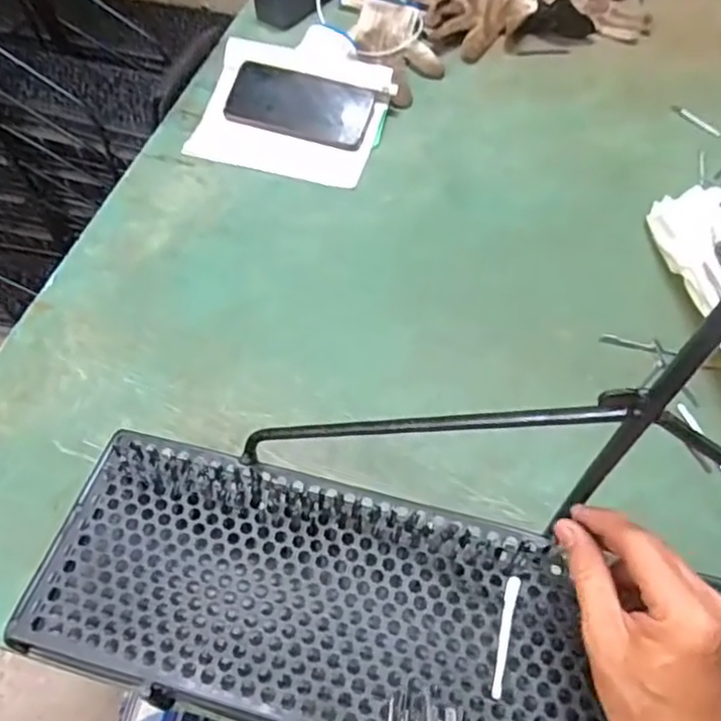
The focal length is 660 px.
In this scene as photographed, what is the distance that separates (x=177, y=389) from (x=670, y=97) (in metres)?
0.671

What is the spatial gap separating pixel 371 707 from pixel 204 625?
0.106m

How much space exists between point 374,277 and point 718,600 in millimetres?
407

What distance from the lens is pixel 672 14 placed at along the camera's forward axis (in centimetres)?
87.8

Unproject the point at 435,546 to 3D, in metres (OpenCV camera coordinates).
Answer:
(0.047, 0.115, 0.412)

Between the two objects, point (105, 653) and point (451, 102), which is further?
point (451, 102)

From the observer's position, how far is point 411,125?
768mm

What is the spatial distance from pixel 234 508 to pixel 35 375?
0.249 m

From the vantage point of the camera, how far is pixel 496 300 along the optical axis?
24.40 inches

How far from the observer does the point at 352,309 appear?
613mm

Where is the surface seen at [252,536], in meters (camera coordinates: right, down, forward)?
(-0.069, 0.112, 0.423)

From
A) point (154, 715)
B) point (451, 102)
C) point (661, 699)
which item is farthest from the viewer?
point (451, 102)

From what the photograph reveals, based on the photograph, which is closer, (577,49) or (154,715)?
(154,715)

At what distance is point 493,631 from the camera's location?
1.282 feet

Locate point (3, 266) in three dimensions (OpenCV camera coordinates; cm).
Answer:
(-72.4, -19.1, 134.4)

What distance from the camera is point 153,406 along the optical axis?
55.1 centimetres

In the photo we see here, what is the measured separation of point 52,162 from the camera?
3.937ft

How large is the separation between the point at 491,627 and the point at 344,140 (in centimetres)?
54.8

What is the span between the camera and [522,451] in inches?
20.93

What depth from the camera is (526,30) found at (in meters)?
0.857

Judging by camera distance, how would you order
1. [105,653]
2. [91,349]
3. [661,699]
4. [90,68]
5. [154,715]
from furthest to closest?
[90,68] > [91,349] > [154,715] > [105,653] > [661,699]

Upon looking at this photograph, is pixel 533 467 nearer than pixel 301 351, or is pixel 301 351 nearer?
pixel 533 467

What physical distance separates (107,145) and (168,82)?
0.356m
